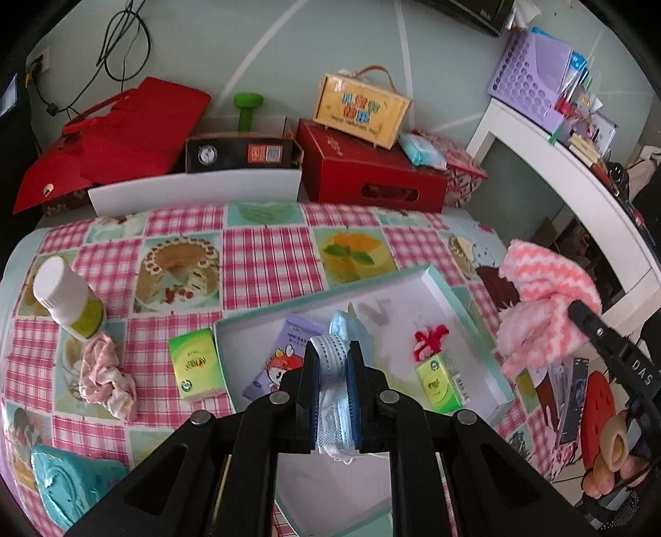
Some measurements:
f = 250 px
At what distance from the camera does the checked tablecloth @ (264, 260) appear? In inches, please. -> 12.3
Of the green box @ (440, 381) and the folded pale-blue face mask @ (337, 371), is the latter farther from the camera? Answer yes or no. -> no
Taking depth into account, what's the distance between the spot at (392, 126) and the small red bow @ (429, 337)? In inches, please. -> 17.7
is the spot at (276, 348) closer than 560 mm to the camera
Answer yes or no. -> yes
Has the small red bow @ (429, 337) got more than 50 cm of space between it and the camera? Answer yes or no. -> no
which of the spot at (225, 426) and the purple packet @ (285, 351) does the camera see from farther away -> purple packet @ (285, 351)
